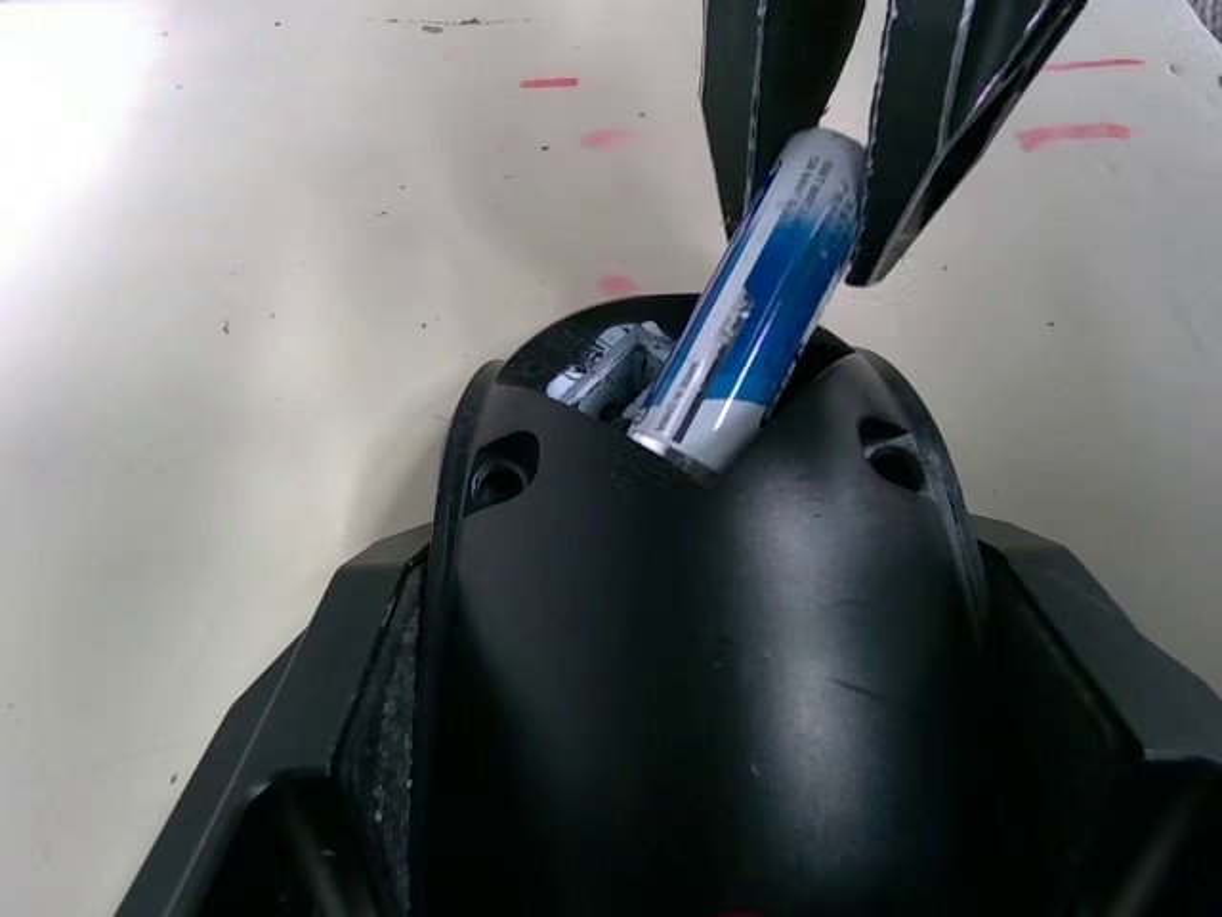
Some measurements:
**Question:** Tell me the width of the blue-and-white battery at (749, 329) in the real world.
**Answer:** Probably around 1.2cm.

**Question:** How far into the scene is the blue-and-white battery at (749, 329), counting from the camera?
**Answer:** Around 8.0cm.

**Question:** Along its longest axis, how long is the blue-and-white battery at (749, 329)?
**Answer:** My estimate is 4.0cm.

